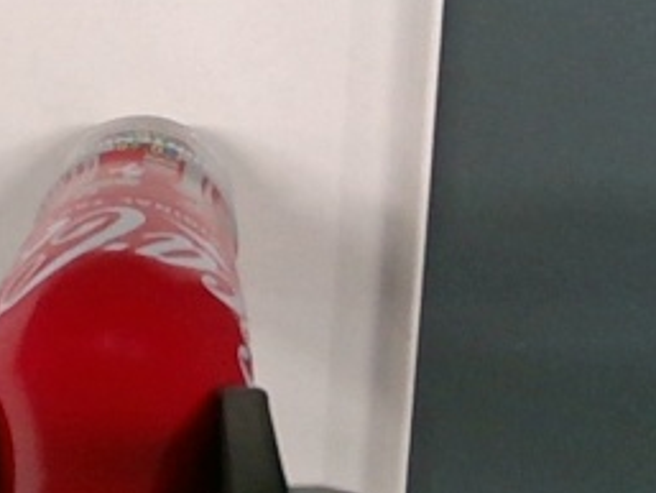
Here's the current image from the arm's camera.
The distance from the spot at 424,330 to the coke bottle near 111,320 is 18.3 cm.
The coke bottle near 111,320 appears at a camera distance of 16.2 cm.
The vector from the spot at 228,85 to the spot at 598,44 has a length of 11.5 cm.
